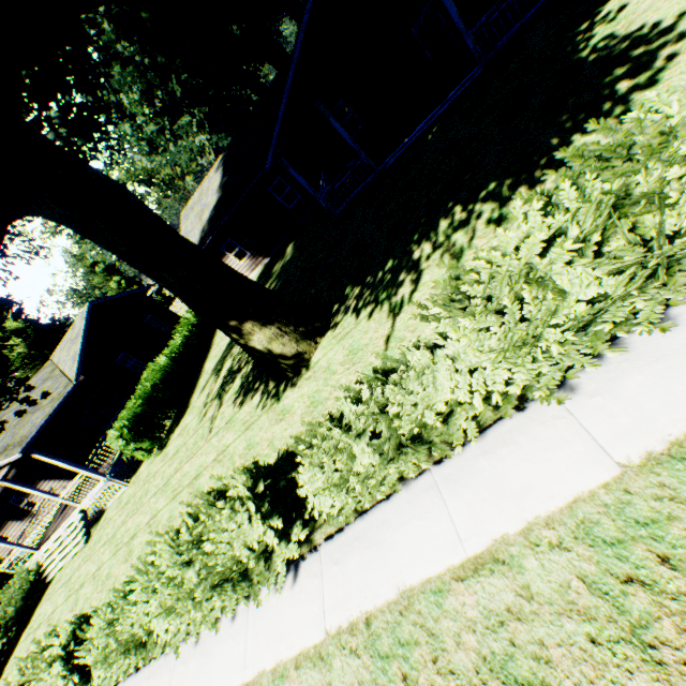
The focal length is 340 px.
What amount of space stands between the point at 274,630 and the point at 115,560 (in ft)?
34.9

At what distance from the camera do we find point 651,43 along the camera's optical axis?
628 cm

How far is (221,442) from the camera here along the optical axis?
1095cm

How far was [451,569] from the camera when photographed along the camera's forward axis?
3.72 metres

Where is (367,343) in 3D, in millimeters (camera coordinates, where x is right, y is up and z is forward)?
(547, -12, 7773)

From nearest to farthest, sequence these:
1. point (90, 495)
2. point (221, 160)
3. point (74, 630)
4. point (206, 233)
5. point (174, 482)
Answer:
point (74, 630)
point (174, 482)
point (90, 495)
point (206, 233)
point (221, 160)

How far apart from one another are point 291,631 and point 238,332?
20.3 feet

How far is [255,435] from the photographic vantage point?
9.38m

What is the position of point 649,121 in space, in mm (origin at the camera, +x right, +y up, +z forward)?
(3408, 2465, 3820)

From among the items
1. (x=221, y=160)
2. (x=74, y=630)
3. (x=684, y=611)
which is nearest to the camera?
(x=684, y=611)

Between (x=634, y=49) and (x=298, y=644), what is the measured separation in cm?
1162

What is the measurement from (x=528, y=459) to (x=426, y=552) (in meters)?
1.62

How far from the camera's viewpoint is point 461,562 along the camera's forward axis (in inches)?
146

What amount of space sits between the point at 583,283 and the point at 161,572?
25.6ft

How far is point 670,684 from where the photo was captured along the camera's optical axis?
232 cm

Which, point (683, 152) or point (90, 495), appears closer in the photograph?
point (683, 152)

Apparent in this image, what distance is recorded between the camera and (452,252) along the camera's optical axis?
726 centimetres

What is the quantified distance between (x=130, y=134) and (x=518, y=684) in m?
39.4

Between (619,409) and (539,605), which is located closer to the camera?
(539,605)

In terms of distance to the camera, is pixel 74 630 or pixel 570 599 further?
pixel 74 630

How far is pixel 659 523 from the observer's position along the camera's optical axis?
2768 mm

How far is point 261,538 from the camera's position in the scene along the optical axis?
5.40 meters

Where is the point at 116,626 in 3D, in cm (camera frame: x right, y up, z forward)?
(-469, -586, 709)
